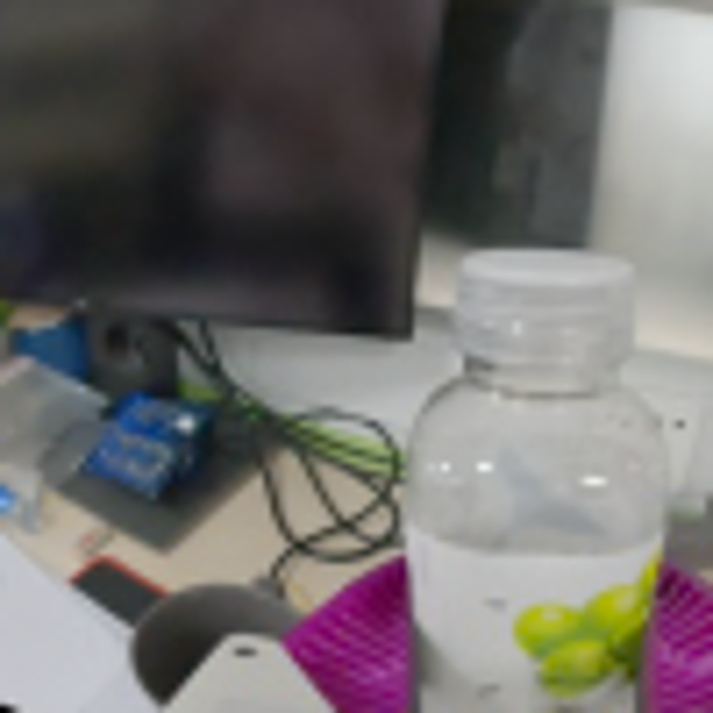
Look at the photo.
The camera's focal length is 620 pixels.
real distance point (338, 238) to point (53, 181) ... 24.7 cm
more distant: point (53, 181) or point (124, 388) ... point (124, 388)
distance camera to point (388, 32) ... 37.0 cm
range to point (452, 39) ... 42.5 cm
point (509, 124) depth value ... 42.9 cm
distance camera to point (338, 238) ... 43.2 cm
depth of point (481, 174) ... 45.4 cm
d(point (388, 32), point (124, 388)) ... 41.5 cm
